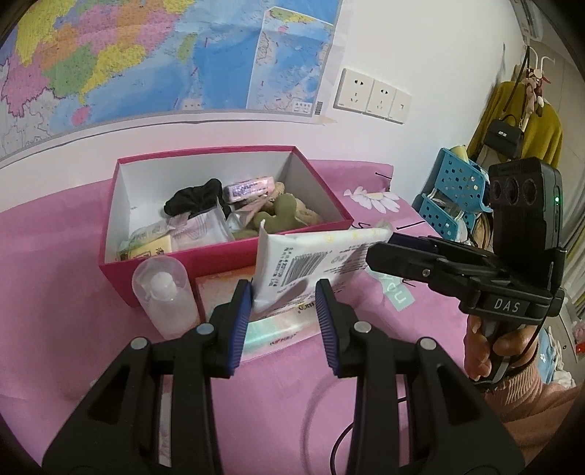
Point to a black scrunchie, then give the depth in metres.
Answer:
(195,197), 0.272 metres

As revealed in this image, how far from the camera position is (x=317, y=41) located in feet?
0.811

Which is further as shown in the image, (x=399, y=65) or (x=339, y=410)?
(x=399, y=65)

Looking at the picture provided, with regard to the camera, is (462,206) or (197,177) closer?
(197,177)

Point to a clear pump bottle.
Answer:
(164, 292)

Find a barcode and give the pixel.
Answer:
(314,263)

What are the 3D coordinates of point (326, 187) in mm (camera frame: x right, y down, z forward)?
(52, -55, 274)

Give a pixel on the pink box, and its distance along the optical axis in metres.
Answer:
[227,263], 0.194 metres

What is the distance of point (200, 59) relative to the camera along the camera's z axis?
0.696ft

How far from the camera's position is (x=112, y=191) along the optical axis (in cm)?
18.7

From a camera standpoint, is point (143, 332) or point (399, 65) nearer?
point (143, 332)

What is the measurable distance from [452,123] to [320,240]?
0.767 m

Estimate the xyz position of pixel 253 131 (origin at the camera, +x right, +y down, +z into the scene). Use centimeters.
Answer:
(-4.9, -15.7, 32.7)

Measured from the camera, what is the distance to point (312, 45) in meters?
0.251

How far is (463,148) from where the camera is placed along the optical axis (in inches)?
21.31

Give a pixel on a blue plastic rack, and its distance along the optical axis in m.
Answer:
(453, 197), 0.615 m

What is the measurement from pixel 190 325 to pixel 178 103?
0.886ft

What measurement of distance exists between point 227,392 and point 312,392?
0.262 feet

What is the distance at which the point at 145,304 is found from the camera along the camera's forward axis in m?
0.124

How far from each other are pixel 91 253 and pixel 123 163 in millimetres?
129

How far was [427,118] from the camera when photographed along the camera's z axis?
46.3 cm

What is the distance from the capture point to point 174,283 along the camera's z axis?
4.99 inches
